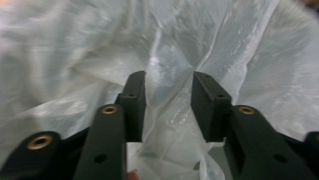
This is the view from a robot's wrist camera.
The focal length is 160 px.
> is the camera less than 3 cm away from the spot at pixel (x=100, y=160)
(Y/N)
N
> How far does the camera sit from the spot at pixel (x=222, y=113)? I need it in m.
0.081 m
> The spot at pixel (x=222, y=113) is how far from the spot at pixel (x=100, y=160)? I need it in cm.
5.9 cm
